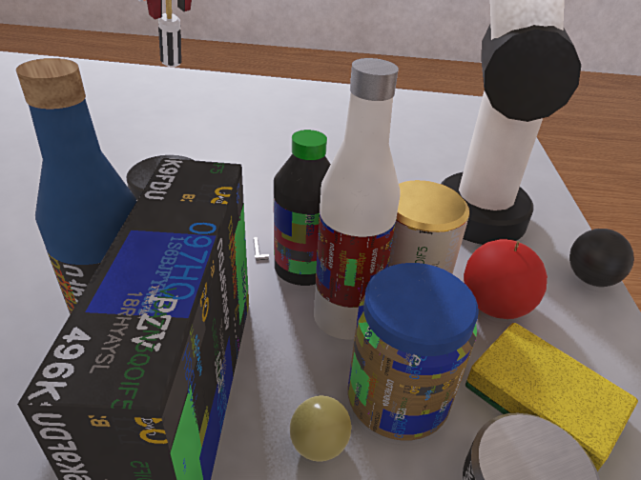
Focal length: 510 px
Along the optical axis, the screwdriver @ x=170, y=37 is offset behind the jar @ x=410, y=350 by 23.6 centimeters.
The z-distance from the camera to the bottle @ x=357, y=201 is 35.9 centimeters.
Seen from the camera, of the surface at x=42, y=464 and the surface at x=121, y=257 the further one is the surface at x=42, y=464.
The distance between the lens and the sponge @ x=551, y=390 is 38.0 centimeters.
Looking through the camera, the surface at x=341, y=269 is about 39.8 centimeters away.
The camera's distance to the surface at x=548, y=307 comes out to 48.9 centimeters.
Straight-line distance, the jar @ x=410, y=350 to the surface at x=502, y=302: 16.3 centimeters.
Measured from the camera, the surface at x=519, y=352 is 40.8 centimeters away.
